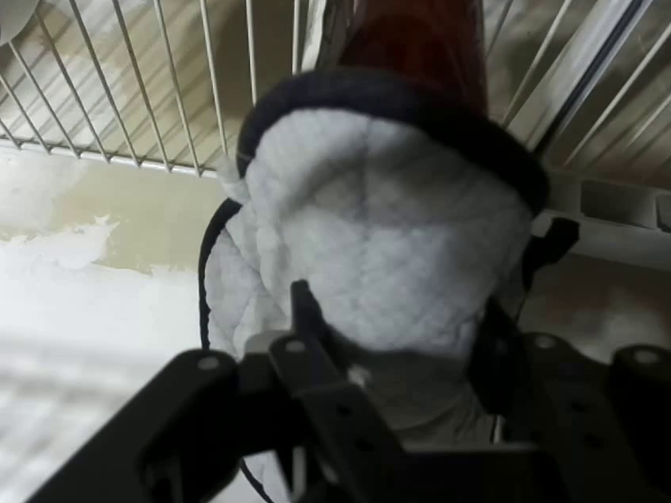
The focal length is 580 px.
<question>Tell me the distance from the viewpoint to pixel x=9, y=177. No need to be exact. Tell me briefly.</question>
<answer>Maybe 48 centimetres.</answer>
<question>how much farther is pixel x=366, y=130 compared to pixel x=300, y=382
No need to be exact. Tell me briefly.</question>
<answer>About 3 centimetres further away.</answer>
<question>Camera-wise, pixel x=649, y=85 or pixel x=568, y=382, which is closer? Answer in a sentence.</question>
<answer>The nearer one is pixel x=568, y=382.</answer>
